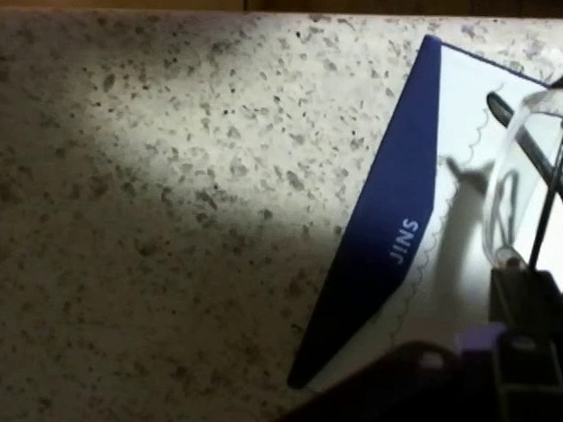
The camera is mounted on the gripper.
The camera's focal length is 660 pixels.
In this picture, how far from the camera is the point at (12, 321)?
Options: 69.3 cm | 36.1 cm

36.1 cm

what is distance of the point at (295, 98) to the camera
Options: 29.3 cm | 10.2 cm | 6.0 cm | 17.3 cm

29.3 cm

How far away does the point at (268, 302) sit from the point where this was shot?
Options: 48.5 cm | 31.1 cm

31.1 cm

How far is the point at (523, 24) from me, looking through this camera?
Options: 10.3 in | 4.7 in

10.3 in

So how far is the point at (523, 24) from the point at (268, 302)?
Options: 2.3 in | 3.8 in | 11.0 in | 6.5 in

6.5 in

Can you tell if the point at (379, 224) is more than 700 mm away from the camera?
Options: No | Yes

No

